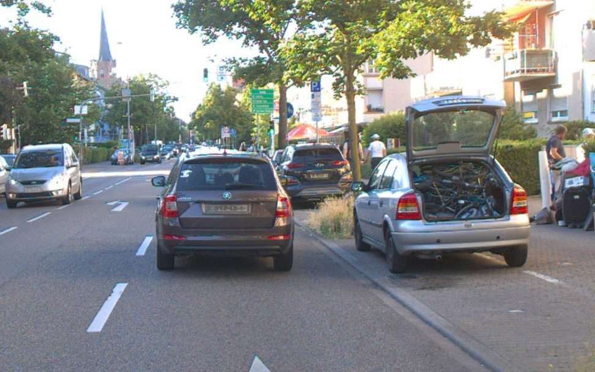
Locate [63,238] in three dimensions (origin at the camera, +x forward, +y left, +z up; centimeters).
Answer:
(1644, 394, -85)

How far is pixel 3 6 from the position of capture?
28.3 m

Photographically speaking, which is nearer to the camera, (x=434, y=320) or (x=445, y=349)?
(x=445, y=349)

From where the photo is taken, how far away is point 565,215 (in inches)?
668

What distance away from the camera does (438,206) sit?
12459 millimetres

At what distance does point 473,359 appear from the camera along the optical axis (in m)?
7.34

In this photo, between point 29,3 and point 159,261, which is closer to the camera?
point 159,261

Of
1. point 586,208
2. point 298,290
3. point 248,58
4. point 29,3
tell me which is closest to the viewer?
point 298,290

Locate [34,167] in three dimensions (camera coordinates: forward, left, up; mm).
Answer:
(28344, 7669, 488)

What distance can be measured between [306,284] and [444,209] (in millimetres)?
2166

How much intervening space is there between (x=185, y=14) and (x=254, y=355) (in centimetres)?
2935

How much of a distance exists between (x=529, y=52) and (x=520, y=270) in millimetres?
30441

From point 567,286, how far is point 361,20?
27.7 ft

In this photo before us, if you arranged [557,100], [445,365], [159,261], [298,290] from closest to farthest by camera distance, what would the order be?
[445,365] → [298,290] → [159,261] → [557,100]

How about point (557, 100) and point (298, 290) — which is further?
point (557, 100)

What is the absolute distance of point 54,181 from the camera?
91.3 ft

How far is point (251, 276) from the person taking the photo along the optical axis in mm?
11932

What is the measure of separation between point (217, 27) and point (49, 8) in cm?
827

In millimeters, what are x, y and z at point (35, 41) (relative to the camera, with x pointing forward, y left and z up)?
(29018, 7851, 4136)

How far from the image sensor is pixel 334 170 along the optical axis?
24.5m

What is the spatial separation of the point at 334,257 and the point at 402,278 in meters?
2.49

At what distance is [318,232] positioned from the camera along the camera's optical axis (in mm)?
18062

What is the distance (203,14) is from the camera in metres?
35.1
